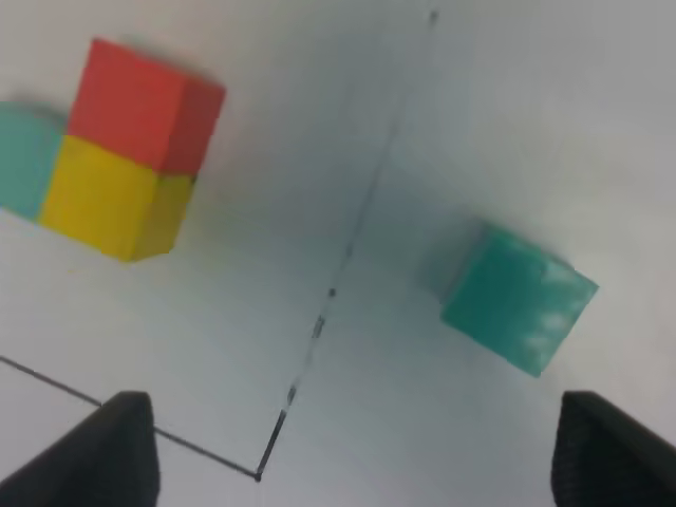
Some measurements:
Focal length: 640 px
If every pixel's x is replaced by the image width minus x, which side of the red cube seen at (149, 111) does the teal block seen at (518, 300) land on, right or left?
Left
Placing cropped thumbnails of the red cube seen at (149, 111) and the teal block seen at (518, 300) side by side in their original left-to-right order, which would be at the left end, the red cube seen at (149, 111) or the teal block seen at (518, 300)?
The red cube
To hide the yellow cube seen at (107, 201), which half of the photo should you cover, the right or left?
Left
If the picture loses rows of pixels from its top, does the yellow cube seen at (107, 201) outlast the red cube seen at (149, 111)?
Yes
